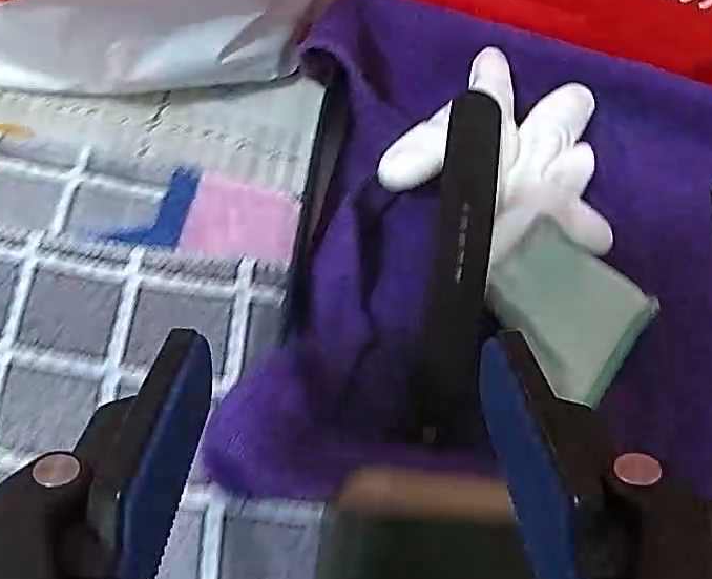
[INFO] camera range to pixel (426,312): 8.9 in
[INFO] 3D distance between pixel (426,312) and pixel (79,122): 6.6 in
[INFO] sensor-to-pixel (201,302) distance: 9.3 in
